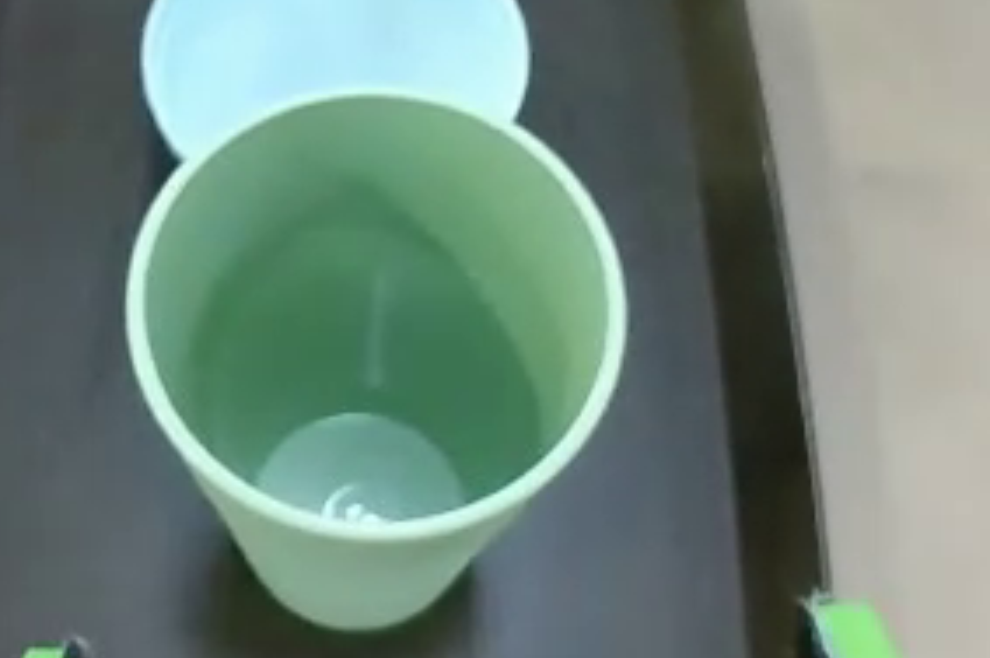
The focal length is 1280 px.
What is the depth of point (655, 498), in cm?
36.6
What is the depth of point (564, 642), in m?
0.35
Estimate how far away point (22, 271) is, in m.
0.40
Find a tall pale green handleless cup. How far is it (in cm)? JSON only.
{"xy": [376, 306], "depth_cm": 30.6}
